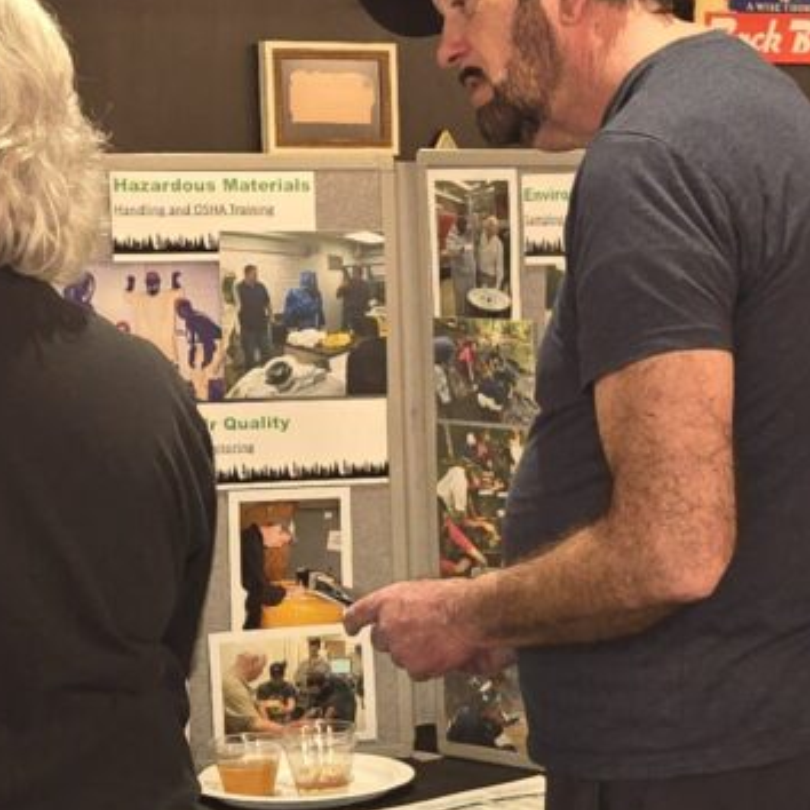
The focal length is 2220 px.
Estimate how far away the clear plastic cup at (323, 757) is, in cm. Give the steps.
Opposite edges: (319, 719), (318, 794)
Real span ~ 8.8 cm
Span in pixels = sqrt((319 - 318)**2 + (794 - 719)**2) = 75 px
Depth = focal length * real span / span in pixels = 2220 * 8.8 / 75 = 260.5 cm
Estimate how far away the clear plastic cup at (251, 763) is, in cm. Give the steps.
Opposite edges: (214, 767), (279, 767)
Real span ~ 7.6 cm
Span in pixels = 279 - 214 = 65 px
Depth = focal length * real span / span in pixels = 2220 * 7.6 / 65 = 259.6 cm
